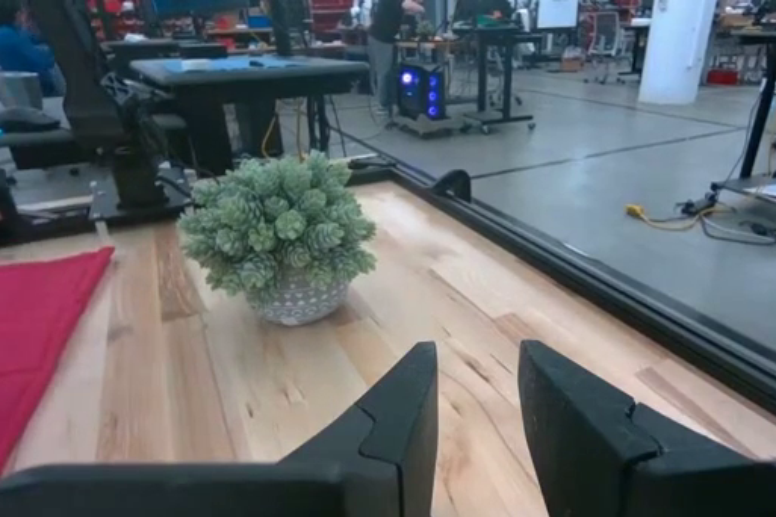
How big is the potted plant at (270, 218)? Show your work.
True size ≈ 14.1 cm
Edge pixels: (245, 161), (316, 320)
Apparent size = √((316 - 245)² + (320 - 161)²) = 174 px
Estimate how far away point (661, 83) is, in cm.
491.3
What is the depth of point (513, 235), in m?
0.57
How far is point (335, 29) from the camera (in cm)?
457.1
